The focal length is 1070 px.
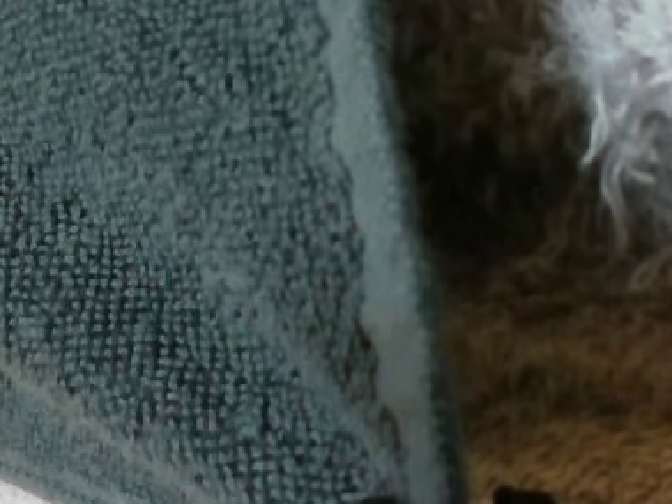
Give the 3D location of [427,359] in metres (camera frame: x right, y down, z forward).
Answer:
(0.010, 0.012, 0.123)

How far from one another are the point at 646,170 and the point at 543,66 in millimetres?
16

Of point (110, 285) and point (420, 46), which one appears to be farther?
point (110, 285)

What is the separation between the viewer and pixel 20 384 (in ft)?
0.592

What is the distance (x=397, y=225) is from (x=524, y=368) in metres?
0.027

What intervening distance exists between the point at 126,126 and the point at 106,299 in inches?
1.11

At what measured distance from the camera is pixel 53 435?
194 mm

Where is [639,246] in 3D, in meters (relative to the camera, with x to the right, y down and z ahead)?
(0.034, -0.001, 0.118)

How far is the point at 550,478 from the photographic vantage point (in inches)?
5.42

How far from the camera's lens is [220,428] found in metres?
0.155

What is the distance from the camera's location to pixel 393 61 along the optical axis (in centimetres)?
11.8

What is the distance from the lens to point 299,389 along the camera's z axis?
14.4 cm

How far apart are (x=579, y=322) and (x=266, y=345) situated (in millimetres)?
43

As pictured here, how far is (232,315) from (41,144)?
3.8 centimetres

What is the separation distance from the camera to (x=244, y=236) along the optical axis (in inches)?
5.45

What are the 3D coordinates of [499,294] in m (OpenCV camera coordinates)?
(0.020, 0.005, 0.132)

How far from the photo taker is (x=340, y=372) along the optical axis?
136 mm

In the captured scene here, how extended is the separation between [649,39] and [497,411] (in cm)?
5.0

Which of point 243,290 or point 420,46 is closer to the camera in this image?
point 420,46

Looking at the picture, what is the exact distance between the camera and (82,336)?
165 millimetres

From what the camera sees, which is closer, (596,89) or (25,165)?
(596,89)
